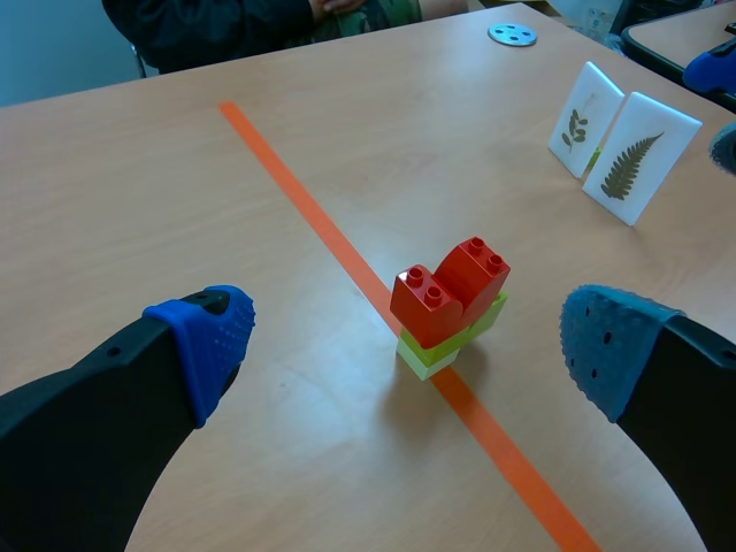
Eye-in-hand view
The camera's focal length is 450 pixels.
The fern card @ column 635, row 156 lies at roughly 41.0 cm from the camera.
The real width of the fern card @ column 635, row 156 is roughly 6.2 cm.
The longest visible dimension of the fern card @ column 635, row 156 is 10.0 cm.
